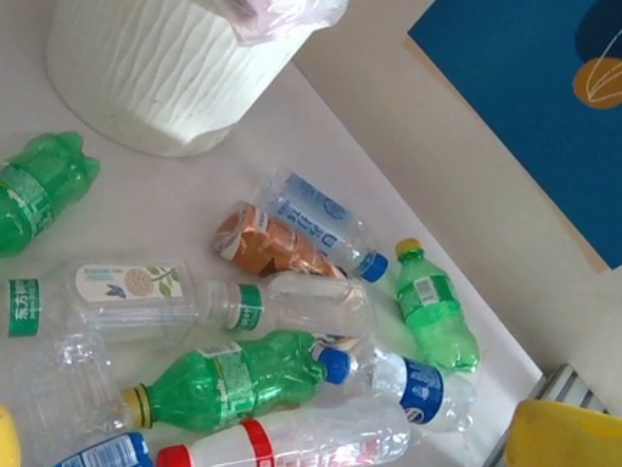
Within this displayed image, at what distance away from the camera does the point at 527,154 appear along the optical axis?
76.7 cm

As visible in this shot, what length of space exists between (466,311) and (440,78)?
324 millimetres

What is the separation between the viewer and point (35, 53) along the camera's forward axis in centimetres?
55.0

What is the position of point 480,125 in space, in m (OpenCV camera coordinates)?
(0.229, -0.147, 0.793)

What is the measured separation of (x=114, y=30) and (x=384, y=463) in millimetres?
447

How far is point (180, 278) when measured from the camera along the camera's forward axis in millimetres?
423

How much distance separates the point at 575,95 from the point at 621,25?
0.088 metres

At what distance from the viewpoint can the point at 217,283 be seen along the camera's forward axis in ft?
1.556

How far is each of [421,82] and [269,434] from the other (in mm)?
581

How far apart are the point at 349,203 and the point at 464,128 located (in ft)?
0.705

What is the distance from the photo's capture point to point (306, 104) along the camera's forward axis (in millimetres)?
797

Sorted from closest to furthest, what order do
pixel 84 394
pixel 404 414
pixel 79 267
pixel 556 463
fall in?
pixel 556 463 < pixel 84 394 < pixel 79 267 < pixel 404 414

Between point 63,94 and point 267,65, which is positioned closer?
point 267,65

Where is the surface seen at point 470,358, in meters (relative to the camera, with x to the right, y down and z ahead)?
(0.159, 0.126, 0.591)

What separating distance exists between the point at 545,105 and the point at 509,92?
0.048m

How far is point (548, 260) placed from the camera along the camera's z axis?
787 mm

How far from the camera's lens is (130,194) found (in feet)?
1.708

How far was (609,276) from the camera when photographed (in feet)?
2.454

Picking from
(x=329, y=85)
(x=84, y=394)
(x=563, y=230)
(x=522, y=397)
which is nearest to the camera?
(x=84, y=394)

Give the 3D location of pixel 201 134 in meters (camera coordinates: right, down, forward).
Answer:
(-0.109, -0.099, 0.554)

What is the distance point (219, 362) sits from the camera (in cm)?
41.0

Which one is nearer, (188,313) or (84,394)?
(84,394)

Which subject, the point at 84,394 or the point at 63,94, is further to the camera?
the point at 63,94
